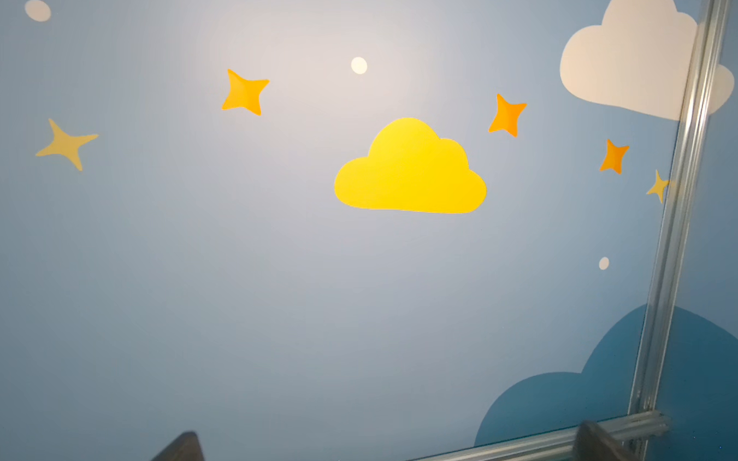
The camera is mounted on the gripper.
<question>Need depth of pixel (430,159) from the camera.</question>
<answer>It's 55.8 centimeters away.</answer>
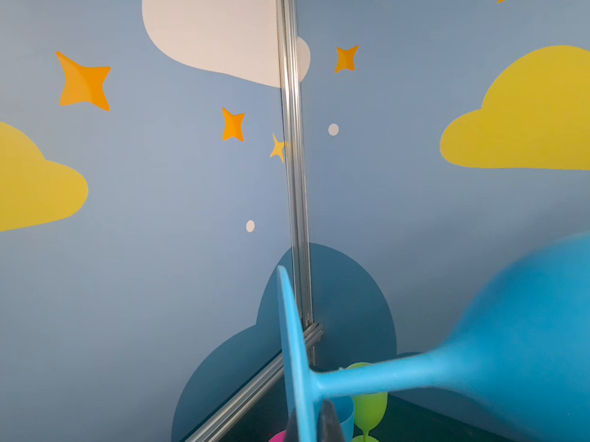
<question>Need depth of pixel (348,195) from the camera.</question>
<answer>It's 72.6 centimeters away.</answer>
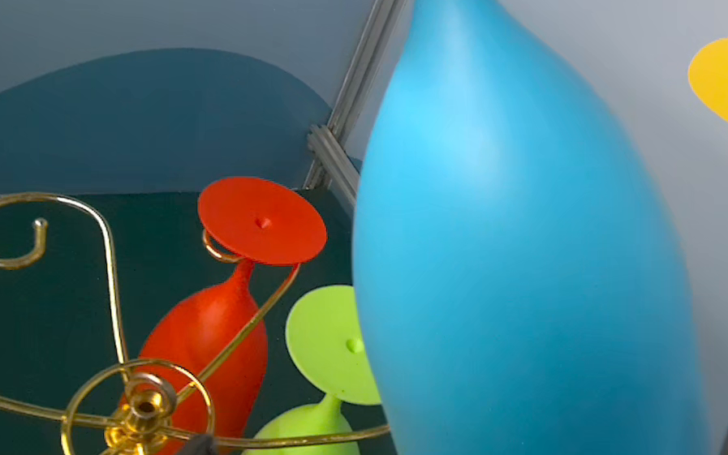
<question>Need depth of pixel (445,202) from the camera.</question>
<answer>It's 9.9 centimeters away.</answer>
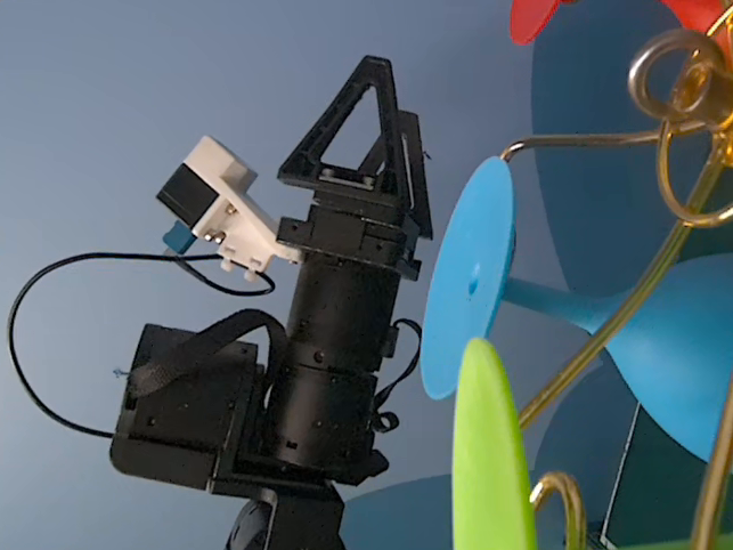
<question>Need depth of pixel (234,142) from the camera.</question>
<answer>It's 74.0 centimeters away.</answer>
